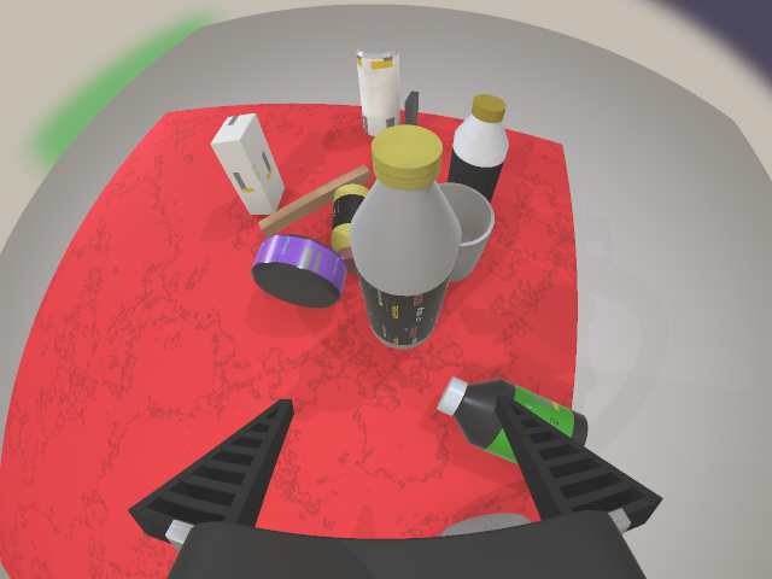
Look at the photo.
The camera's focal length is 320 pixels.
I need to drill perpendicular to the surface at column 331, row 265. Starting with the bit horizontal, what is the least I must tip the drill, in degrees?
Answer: 32°
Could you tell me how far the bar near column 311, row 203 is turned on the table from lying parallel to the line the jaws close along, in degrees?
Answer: 34°
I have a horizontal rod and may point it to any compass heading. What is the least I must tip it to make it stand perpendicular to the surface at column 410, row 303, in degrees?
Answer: 0°
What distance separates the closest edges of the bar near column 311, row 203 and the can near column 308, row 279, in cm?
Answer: 5.7 centimetres
